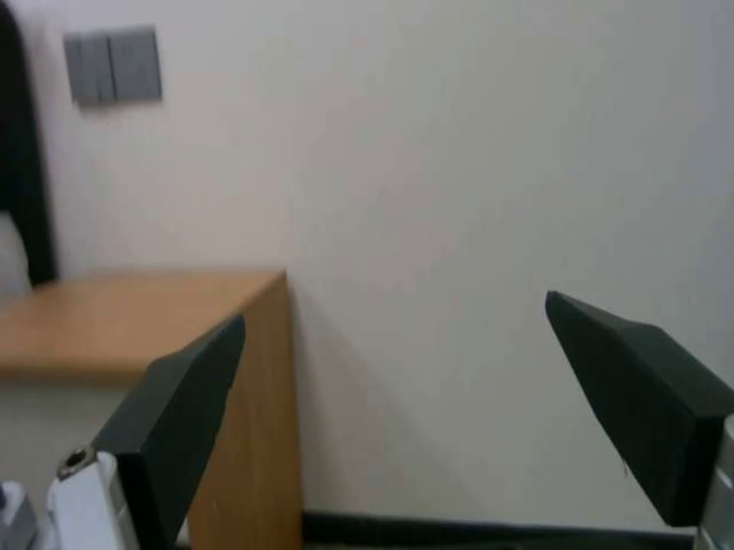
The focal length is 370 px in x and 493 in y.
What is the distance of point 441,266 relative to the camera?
0.669 m

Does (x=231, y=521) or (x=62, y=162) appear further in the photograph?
(x=62, y=162)

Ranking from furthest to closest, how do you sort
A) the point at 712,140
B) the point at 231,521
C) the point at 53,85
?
1. the point at 53,85
2. the point at 712,140
3. the point at 231,521

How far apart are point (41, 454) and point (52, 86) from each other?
21.76 inches

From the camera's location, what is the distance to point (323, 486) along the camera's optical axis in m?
0.778

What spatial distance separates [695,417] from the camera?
0.071m

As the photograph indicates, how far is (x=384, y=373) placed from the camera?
0.717 meters

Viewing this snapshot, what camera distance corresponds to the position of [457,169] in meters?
0.637

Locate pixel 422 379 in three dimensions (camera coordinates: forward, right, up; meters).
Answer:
(0.710, 0.102, -0.142)

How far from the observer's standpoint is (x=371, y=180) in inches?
25.89

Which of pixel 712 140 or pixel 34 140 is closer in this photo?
pixel 712 140

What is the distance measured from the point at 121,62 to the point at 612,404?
0.830 m

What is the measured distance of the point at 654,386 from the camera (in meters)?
0.080

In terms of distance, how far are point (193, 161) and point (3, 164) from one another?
334 mm

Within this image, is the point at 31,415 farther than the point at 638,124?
No

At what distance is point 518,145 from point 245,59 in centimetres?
48.1

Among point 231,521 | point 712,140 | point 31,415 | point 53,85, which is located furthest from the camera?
point 53,85

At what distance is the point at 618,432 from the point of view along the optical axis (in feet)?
0.305

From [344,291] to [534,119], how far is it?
0.393 metres

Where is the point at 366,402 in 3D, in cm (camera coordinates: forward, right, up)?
(73.2, -0.4, -18.2)

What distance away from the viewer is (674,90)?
577mm

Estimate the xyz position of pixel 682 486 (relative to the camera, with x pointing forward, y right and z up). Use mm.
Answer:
(75, 64, -32)

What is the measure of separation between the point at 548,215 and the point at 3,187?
38.29 inches
